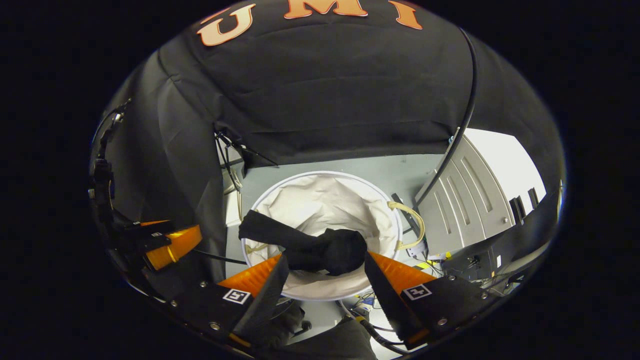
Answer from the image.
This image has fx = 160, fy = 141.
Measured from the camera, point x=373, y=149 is 0.972 meters away.
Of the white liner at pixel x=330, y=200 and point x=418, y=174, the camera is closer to the white liner at pixel x=330, y=200.
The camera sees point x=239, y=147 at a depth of 0.849 meters.
